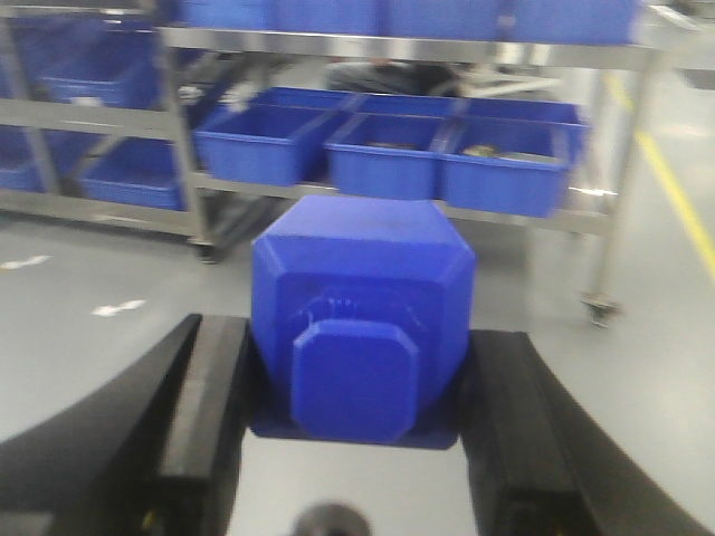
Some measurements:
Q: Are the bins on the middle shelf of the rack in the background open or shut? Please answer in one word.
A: Open
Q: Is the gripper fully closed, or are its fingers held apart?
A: The gripper is partly open, with its fingers held apart by the object between them.
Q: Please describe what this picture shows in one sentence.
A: Two dark gripper fingers hold a shiny blue faceted object above a grey floor, with metal racks of blue plastic bins in the background.
Q: distance between the tapered blue block at (363, 290) and the point at (110, 299)? Roughly is fine.
A: 2.0 metres.
